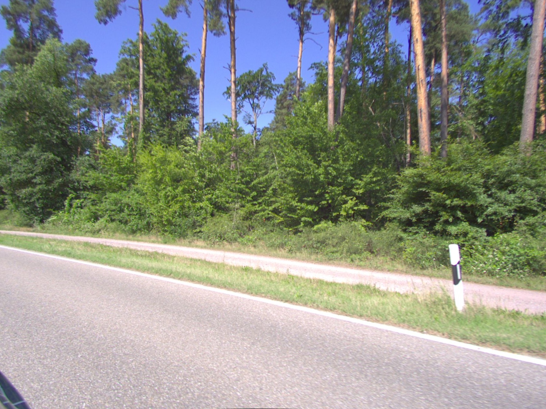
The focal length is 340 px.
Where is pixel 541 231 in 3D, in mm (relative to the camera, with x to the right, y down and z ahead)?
(9446, 917, 12333)

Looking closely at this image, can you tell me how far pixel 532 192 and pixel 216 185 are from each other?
17.4 metres

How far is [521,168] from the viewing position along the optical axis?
12.9m

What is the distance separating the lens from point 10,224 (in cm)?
3102

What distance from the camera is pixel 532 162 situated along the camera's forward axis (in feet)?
42.4

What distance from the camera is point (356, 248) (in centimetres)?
1311

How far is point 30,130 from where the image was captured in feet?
93.8

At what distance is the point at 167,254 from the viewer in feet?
41.8

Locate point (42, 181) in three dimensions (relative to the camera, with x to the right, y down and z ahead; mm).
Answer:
(-19946, -1932, 28722)

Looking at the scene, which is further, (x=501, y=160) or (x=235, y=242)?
(x=235, y=242)

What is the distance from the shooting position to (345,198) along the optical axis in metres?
16.8

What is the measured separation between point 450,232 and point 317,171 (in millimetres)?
6265

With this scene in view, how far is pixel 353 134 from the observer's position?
60.6 ft

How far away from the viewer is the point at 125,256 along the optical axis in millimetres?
12535

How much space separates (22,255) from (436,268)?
13588 mm

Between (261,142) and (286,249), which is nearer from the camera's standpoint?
(286,249)

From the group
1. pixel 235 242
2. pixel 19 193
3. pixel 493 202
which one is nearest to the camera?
pixel 493 202

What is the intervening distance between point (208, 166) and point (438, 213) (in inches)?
557

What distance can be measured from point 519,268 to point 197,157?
17.7 metres

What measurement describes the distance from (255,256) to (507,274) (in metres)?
8.41

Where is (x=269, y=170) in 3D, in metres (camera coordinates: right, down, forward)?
(-0.24, -2.45, 25.56)

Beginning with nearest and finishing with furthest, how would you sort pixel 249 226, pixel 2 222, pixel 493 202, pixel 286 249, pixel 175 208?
pixel 493 202, pixel 286 249, pixel 175 208, pixel 249 226, pixel 2 222

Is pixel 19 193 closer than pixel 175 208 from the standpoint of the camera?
No
